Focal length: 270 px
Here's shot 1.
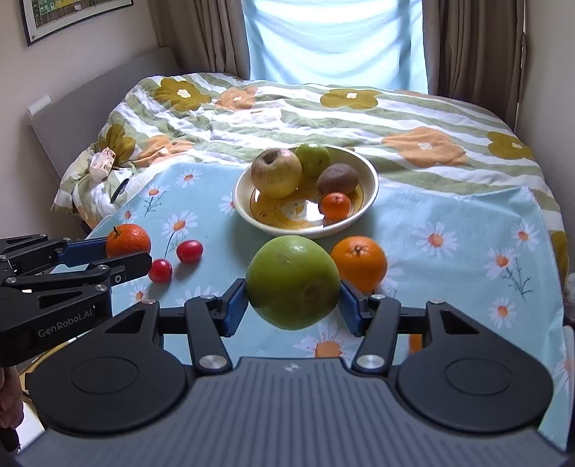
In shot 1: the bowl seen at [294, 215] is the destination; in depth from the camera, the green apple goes farther
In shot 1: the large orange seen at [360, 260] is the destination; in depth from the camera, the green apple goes farther
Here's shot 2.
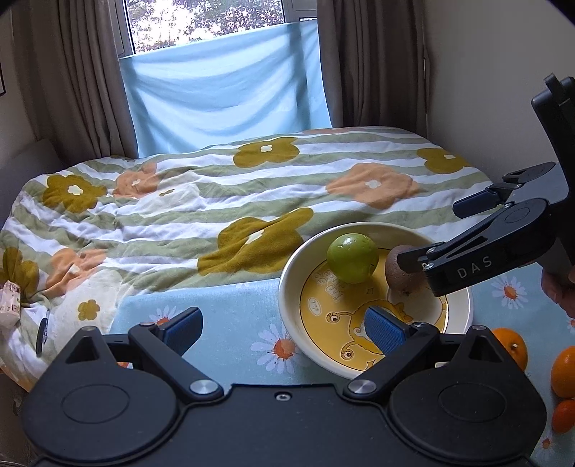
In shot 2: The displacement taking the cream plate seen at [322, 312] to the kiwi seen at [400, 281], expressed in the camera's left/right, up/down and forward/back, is 3 in to the right, 1 in up and 1 in back.
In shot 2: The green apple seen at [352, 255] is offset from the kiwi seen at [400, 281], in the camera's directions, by 2 in to the left, 1 in up and 1 in forward.
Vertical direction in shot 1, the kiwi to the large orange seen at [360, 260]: down.
